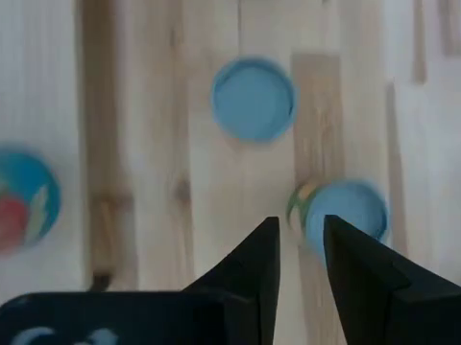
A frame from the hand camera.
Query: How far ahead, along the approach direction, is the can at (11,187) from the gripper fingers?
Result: 4 cm.
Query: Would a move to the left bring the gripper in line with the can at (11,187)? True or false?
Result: True.
